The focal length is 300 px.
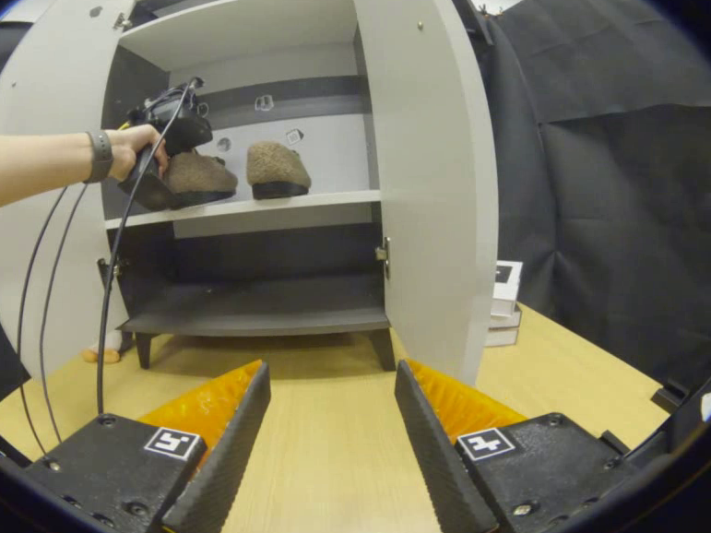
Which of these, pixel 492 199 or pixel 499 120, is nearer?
pixel 492 199

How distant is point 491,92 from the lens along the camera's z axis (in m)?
0.802

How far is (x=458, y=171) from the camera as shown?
0.499 feet

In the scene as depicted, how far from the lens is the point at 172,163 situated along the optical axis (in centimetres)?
32.2

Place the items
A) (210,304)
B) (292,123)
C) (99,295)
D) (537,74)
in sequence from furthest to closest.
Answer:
(537,74) → (292,123) → (210,304) → (99,295)

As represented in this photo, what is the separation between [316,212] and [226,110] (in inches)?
14.34

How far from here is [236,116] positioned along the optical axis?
1.851 feet

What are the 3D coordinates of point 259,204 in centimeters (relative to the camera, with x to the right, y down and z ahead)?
(-12.6, -9.3, 36.8)

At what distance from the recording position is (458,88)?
0.404 feet

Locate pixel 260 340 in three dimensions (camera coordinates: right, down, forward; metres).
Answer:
(-0.195, 0.179, 0.577)

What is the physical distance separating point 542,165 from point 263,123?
0.957 metres

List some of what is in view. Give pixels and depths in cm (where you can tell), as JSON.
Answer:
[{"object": "shelf", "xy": [241, 207], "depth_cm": 37.2}, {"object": "shoe cabinet", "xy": [254, 5]}, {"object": "wristband", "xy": [99, 156], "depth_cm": 18.8}]

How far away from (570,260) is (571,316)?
0.254 metres

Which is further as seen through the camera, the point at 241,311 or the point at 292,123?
the point at 292,123

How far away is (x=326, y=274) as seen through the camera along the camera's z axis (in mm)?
642

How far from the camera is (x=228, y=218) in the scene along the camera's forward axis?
632 millimetres

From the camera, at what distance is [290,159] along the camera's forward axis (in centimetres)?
35.4

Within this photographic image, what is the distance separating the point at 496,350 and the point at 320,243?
1.485 feet
